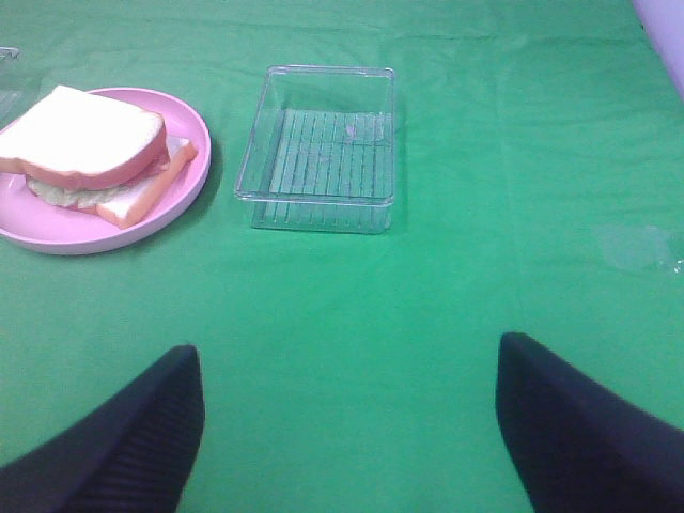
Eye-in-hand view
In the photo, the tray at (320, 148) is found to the left of the gripper.
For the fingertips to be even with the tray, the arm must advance 43.4 cm.
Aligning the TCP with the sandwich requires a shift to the left.
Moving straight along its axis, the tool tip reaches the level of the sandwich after 36.2 cm.
